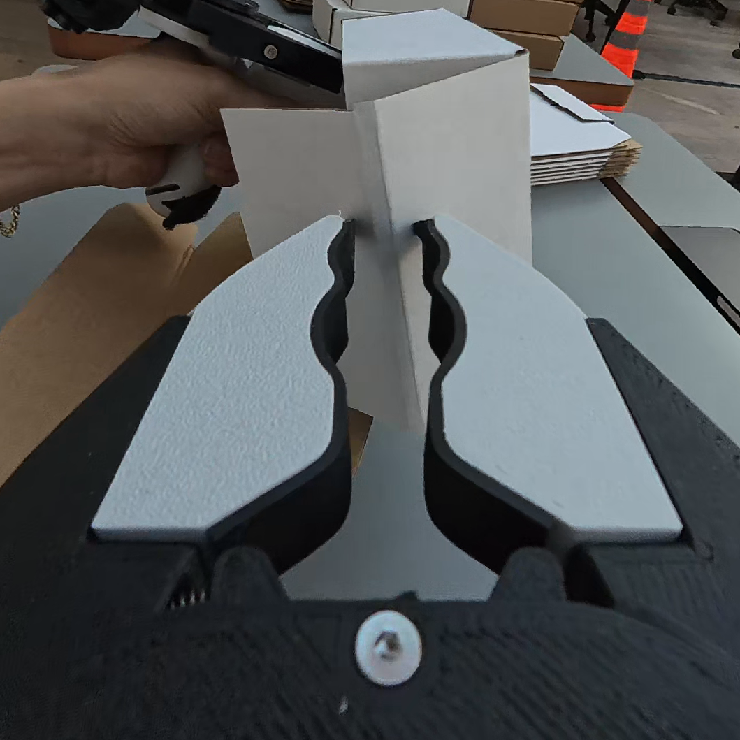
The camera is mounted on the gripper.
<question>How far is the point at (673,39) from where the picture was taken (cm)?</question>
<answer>377.1 cm</answer>
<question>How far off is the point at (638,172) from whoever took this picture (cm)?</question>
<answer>59.5 cm</answer>
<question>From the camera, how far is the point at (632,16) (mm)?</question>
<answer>1931 mm</answer>
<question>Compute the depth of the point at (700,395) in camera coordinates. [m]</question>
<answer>0.385 m</answer>
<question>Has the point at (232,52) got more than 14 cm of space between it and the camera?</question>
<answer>Yes</answer>
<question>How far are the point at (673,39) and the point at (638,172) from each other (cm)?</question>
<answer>440.7 cm</answer>
